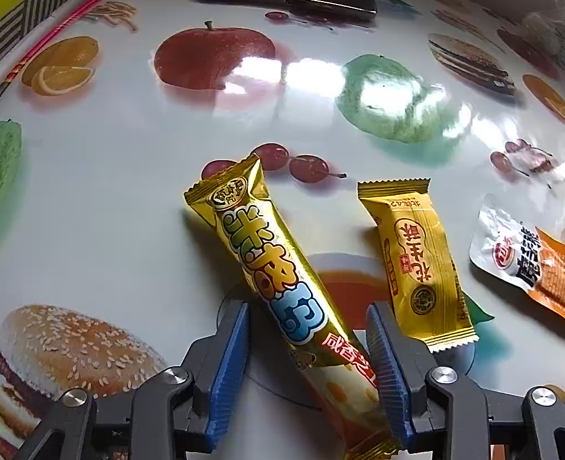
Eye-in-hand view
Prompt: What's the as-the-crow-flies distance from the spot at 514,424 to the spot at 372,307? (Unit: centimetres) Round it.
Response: Estimated: 6 cm.

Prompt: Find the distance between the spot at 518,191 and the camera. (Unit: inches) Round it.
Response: Looks like 7 in.

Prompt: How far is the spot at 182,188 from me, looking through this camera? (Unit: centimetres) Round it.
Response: 15 cm from the camera.

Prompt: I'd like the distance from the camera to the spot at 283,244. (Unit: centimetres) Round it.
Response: The depth is 12 cm.

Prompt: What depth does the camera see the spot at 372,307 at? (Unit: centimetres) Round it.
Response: Estimated at 11 cm.

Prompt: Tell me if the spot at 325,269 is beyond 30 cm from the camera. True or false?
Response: False.

